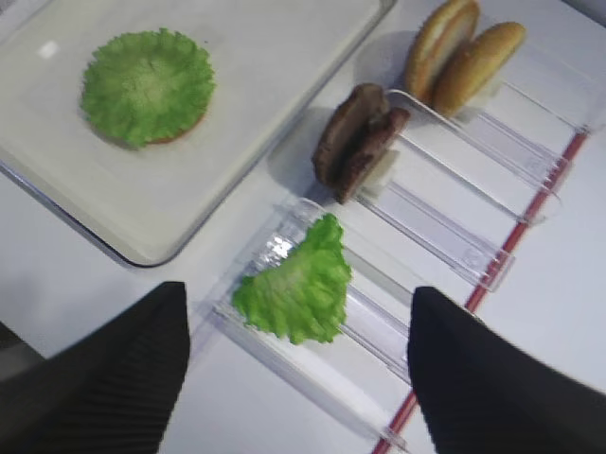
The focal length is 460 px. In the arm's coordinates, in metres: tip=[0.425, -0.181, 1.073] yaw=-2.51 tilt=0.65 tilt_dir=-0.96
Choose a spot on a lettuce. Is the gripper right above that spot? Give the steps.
Lettuce: pixel (294, 300)
Where the gripper would land: (295, 329)
Error right in the picture ≈ -0.001 m
Error up in the picture ≈ 0.021 m
Picture right, in the arm's axes = (cos(yaw), sin(yaw)) = (cos(-2.51), sin(-2.51)) = (-0.807, -0.590)
Picture up, in the arm's axes = (-sin(yaw), cos(yaw)) = (0.590, -0.807)
Move = error right × picture right + error up × picture up = -0.001 × (-0.807, -0.590) + 0.021 × (0.590, -0.807) = (0.013, -0.016) m
New position = tip + move = (0.425, -0.181) + (0.013, -0.016) = (0.438, -0.197) m
Distance to move = √(0.013² + (-0.016)²) = 0.021 m
Lined up (within 0.02 m)? 0.021 ≥ 0.02, so no
